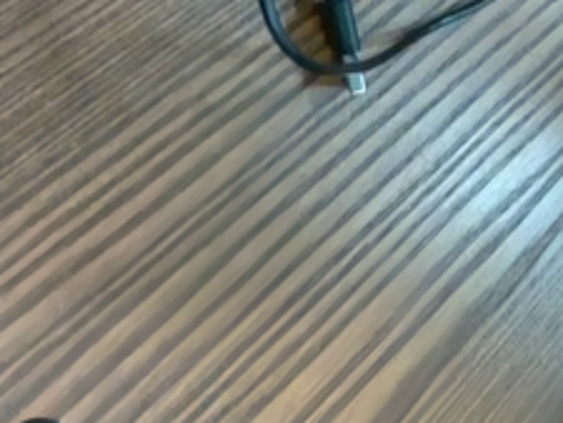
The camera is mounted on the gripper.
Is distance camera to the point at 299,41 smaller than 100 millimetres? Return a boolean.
False
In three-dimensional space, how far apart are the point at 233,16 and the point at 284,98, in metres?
0.028 metres
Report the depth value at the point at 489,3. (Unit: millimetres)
277 millimetres
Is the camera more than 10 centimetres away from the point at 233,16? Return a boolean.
True
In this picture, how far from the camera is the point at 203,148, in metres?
0.239 metres
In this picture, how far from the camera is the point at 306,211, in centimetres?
25.8 centimetres
